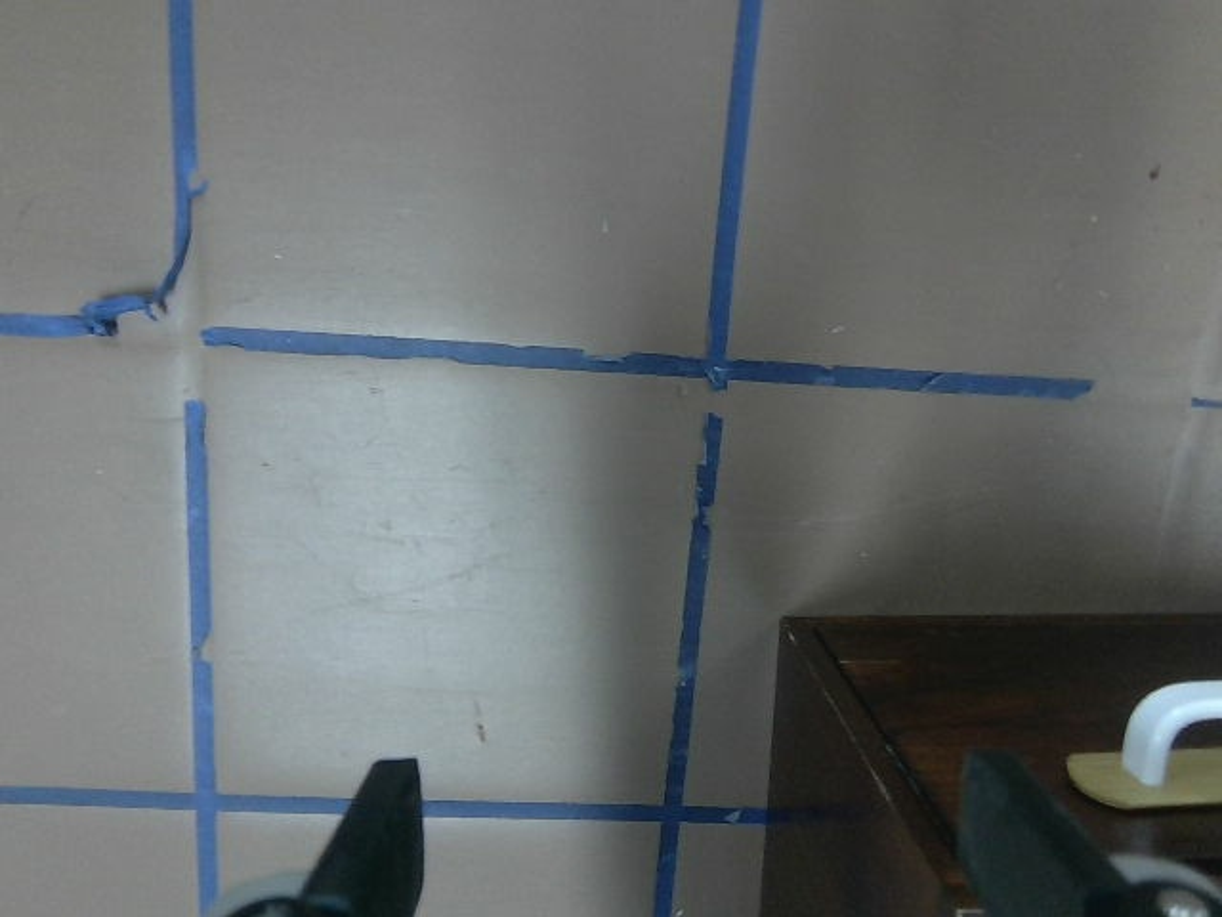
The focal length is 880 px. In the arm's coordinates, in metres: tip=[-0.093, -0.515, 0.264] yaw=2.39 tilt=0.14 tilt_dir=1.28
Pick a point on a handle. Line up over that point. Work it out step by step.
Handle: pixel (1180, 705)
Spot straight below the gripper: (606, 454)
Gap right in the image ≈ 0.183 m
Gap up in the image ≈ -0.056 m
Image right, in the arm's axes = (cos(yaw), sin(yaw)) = (cos(2.39), sin(2.39)) = (-0.731, 0.683)
Image up, in the arm's axes = (-sin(yaw), cos(yaw)) = (-0.683, -0.731)
Move = gap right × image right + gap up × image up = 0.183 × (-0.731, 0.683) + (-0.056) × (-0.683, -0.731) = (-0.096, 0.166) m
Target = tip + move = (-0.093, -0.515) + (-0.096, 0.166) = (-0.189, -0.349) m
Length of the move = √((-0.096)² + 0.166²) = 0.192 m
Lined up before moving (within 0.02 m)? 0.192 ≥ 0.02, so no
